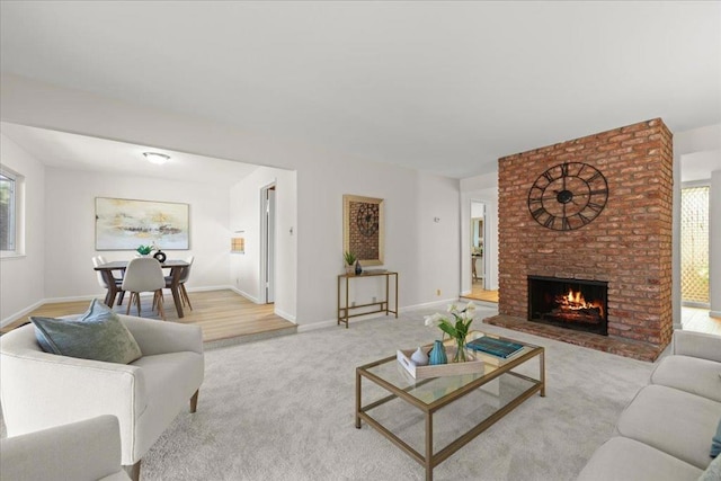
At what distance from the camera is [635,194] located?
11.2 feet

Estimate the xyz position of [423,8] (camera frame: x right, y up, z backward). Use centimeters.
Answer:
(35, 130, -175)

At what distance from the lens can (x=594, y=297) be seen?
3844mm

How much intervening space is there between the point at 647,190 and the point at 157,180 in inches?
309

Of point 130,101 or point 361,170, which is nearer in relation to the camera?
point 130,101

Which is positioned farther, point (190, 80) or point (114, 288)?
point (114, 288)

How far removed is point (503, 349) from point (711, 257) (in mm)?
5274

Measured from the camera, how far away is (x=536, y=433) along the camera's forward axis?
1872 mm

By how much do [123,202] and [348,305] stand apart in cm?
496

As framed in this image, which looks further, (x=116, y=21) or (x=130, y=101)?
(x=130, y=101)

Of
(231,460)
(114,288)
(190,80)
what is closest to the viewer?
(231,460)

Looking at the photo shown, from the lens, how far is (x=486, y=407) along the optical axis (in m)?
2.15

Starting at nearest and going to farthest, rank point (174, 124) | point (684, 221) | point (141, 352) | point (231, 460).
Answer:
point (231, 460) → point (141, 352) → point (174, 124) → point (684, 221)

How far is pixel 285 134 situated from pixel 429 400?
129 inches

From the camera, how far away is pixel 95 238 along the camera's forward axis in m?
5.78

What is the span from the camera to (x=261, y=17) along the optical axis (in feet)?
6.02

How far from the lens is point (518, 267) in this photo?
445 centimetres

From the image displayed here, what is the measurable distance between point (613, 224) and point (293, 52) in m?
3.79

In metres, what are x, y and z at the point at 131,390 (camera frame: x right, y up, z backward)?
(-0.99, -0.65, -1.35)

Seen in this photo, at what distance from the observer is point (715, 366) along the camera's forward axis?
1.72 meters

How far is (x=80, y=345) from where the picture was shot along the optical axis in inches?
62.3

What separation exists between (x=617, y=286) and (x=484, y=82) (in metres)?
2.78

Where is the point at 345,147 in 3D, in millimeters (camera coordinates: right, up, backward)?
(-205, 1263, -4219)
